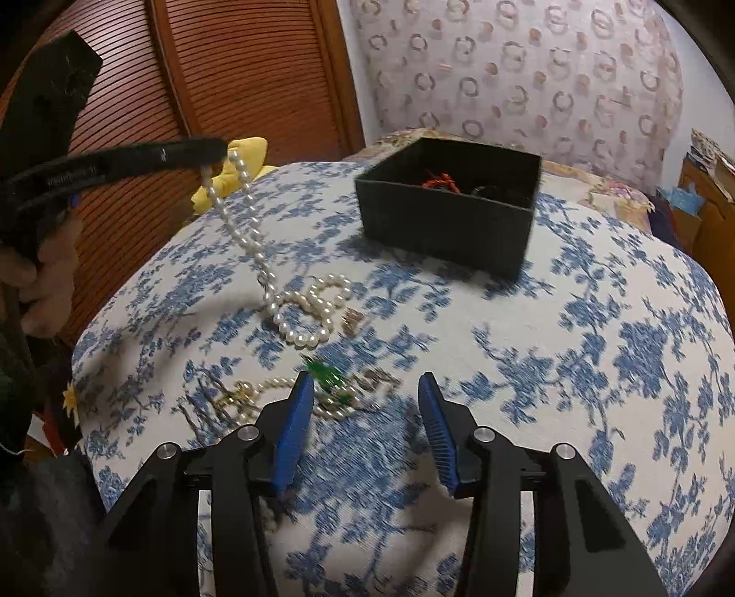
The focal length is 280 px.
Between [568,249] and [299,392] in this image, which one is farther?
[568,249]

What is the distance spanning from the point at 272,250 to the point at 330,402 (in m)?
0.169

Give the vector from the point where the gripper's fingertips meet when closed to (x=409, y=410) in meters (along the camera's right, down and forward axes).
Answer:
(0.021, 0.014, 0.006)

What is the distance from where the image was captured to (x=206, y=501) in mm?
109

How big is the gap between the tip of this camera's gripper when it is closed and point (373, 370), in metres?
0.026

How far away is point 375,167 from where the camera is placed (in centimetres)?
21.1

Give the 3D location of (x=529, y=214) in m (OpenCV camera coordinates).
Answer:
(0.094, -0.055, 0.136)

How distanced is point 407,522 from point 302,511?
0.162ft

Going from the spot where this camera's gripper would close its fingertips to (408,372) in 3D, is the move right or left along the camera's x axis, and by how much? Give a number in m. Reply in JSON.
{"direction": "right", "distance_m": 0.022}

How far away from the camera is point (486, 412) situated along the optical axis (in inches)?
4.97

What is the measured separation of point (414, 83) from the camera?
5.062ft

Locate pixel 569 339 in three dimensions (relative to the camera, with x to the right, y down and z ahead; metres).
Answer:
(0.125, 0.018, 0.141)

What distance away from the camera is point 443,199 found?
0.541ft

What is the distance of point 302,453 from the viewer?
0.128 m

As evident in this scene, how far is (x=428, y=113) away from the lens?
1.684 metres

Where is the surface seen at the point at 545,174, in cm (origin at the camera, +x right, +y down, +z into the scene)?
(73.2, -55.3, 88.5)

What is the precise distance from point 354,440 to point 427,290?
0.107 metres

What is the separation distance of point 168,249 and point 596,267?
1.621 feet

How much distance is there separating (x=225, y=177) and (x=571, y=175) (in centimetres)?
125.9

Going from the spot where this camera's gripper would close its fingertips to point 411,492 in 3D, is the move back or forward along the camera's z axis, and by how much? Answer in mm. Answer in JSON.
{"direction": "back", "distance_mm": 22}

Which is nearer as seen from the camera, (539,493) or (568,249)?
(539,493)

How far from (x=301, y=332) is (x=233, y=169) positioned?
573mm

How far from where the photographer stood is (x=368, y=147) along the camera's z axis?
1.183m

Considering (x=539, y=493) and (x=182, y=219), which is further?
(x=182, y=219)

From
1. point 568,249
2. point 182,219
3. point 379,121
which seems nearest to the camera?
point 568,249

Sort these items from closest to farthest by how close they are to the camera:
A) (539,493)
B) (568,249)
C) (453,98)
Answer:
(539,493), (568,249), (453,98)

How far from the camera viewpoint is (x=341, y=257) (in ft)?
0.743
